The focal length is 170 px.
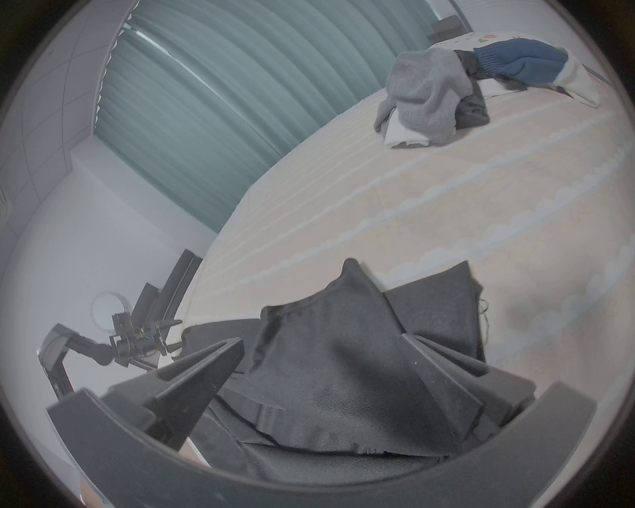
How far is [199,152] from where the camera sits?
4.575 ft

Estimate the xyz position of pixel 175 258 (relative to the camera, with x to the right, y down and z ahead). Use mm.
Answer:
(-1927, 58, 1922)

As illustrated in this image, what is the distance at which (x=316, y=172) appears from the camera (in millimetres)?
435

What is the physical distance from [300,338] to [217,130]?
1850 mm

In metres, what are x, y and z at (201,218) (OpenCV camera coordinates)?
(-1.679, -0.519, 2.171)

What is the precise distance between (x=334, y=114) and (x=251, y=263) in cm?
132.9

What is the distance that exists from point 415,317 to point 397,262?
0.180 feet

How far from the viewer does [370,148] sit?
31.0 cm

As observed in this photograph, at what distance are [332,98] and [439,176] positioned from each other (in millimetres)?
1343

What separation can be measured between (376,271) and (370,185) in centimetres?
14.5

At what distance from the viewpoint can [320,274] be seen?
0.673 feet

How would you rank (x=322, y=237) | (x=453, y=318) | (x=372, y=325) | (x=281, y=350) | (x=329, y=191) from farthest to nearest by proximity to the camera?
(x=329, y=191) > (x=322, y=237) > (x=281, y=350) > (x=372, y=325) > (x=453, y=318)

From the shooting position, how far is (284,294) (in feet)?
0.750

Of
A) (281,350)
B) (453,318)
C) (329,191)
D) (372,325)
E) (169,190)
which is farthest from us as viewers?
(169,190)

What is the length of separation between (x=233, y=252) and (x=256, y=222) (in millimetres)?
127

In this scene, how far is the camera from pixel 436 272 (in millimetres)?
118

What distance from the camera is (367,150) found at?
1.026 ft

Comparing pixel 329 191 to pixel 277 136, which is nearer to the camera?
pixel 329 191

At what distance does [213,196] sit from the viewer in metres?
1.872

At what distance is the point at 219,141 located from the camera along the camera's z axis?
4.278 feet

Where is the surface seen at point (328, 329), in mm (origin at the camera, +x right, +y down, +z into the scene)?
(11, 68, 147)

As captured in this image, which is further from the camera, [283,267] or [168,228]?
[168,228]

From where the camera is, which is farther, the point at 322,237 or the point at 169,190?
the point at 169,190
